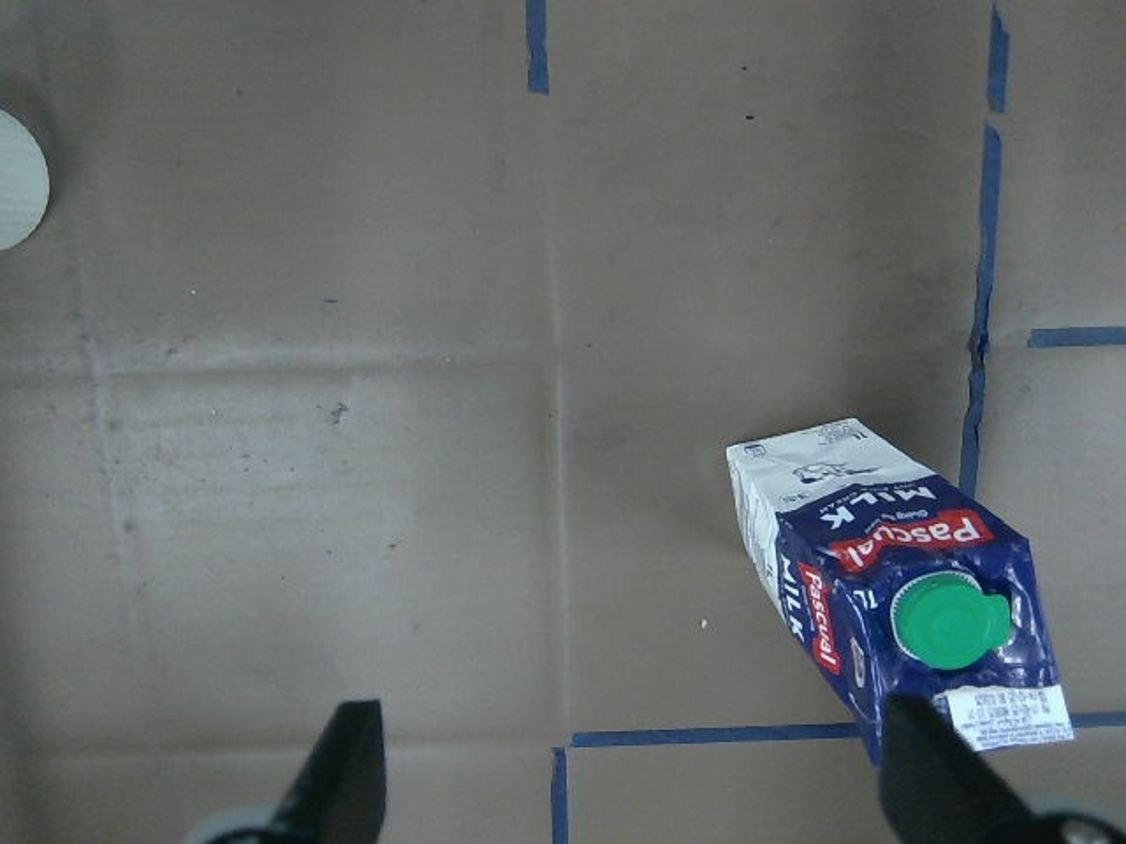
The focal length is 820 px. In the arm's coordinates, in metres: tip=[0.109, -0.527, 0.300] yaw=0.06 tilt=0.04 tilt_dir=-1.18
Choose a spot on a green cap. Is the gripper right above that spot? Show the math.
Green cap: at (947, 623)
Going straight down, the gripper lands at: (581, 444)
Offset right in the image ≈ 0.116 m
Offset up in the image ≈ -0.031 m
Image right, in the arm's axes = (cos(yaw), sin(yaw)) = (cos(0.06), sin(0.06)) = (0.998, 0.060)
Image up, in the arm's axes = (-sin(yaw), cos(yaw)) = (-0.060, 0.998)
Move = offset right · image right + offset up · image up = 0.116 · (0.998, 0.060) + (-0.031) · (-0.060, 0.998) = (0.118, -0.024) m
Target = tip + move = (0.109, -0.527) + (0.118, -0.024) = (0.227, -0.551) m
Length of the move = √(0.118² + (-0.024)²) = 0.120 m
Lined up (within 0.02 m)? 0.120 ≥ 0.02, so no
